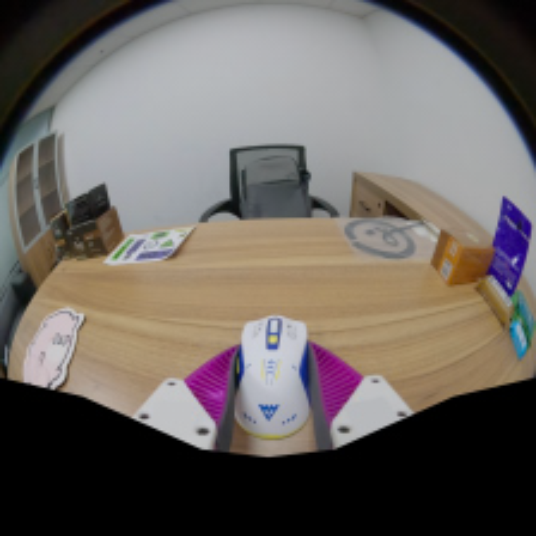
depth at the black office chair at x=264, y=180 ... 96.1 centimeters
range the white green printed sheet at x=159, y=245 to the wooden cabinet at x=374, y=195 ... 89.9 centimeters
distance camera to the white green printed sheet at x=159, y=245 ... 40.5 centimeters
